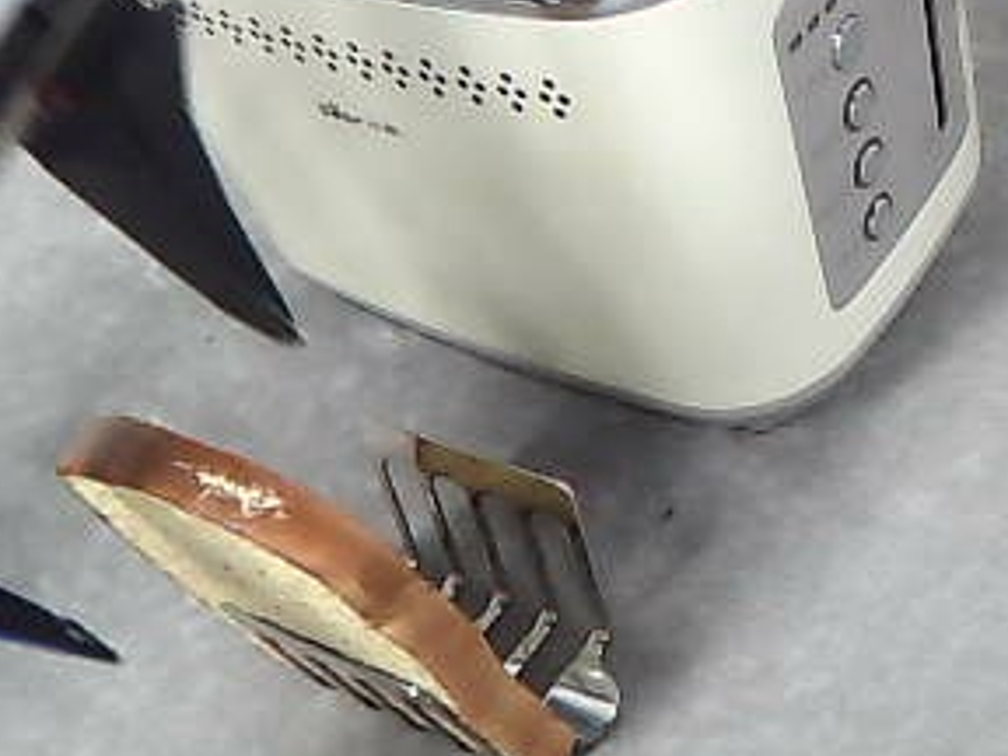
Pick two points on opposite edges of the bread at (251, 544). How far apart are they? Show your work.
Physical size ≈ 13.4 cm
Opposite edges: (72, 450), (533, 693)
Size in the image = √((533 − 72)² + (693 − 450)²) = 521 px
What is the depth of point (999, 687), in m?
0.431
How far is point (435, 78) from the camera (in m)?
0.417
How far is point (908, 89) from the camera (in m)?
0.439
